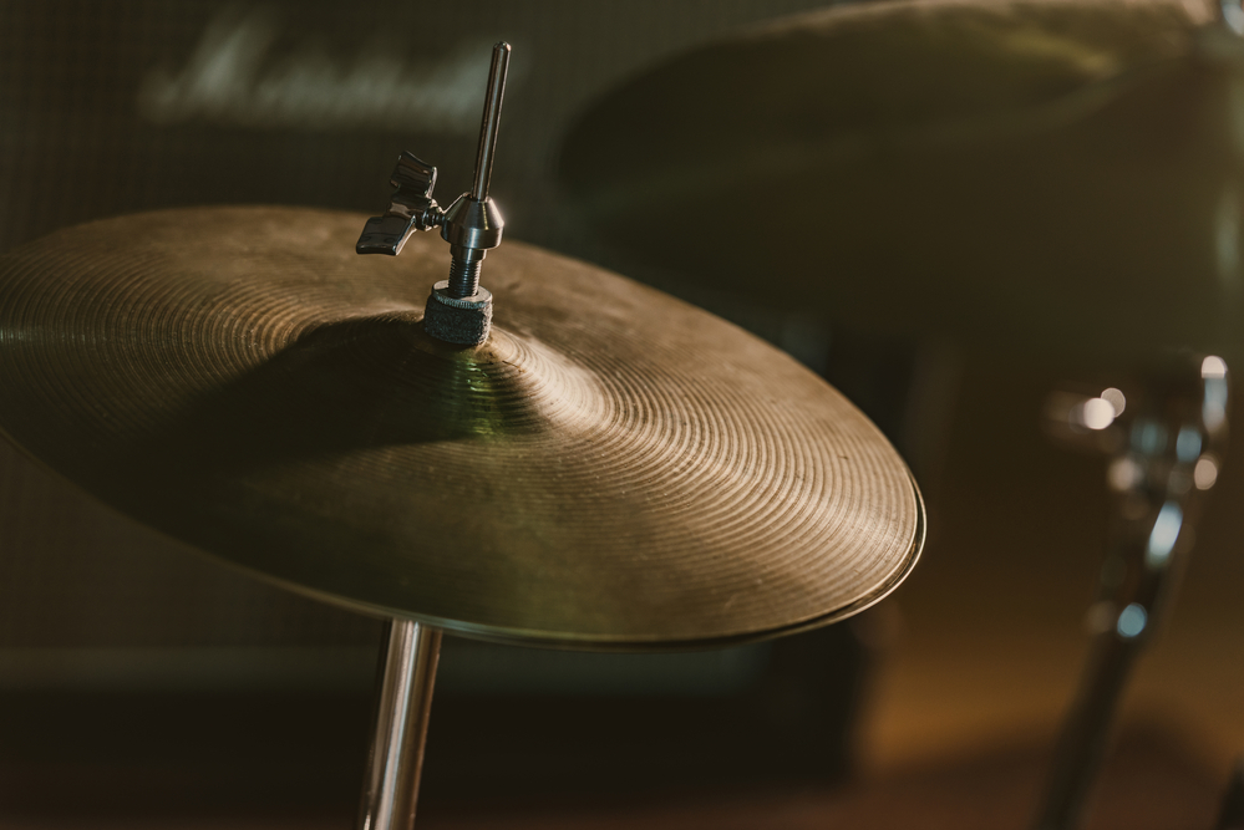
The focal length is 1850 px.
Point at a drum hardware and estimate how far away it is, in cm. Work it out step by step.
Location: (455, 224)
Edges: (437, 339), (497, 45)
Size in pixels = √((497 − 437)² + (339 − 45)²) = 300 px
Actual size ≈ 11.0 cm
Distance from the camera = focal length × actual size ÷ size in pixels = 1850 × 11.0 ÷ 300 = 67.8 cm
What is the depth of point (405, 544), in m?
0.587
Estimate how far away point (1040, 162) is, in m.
0.826
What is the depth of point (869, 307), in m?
0.804
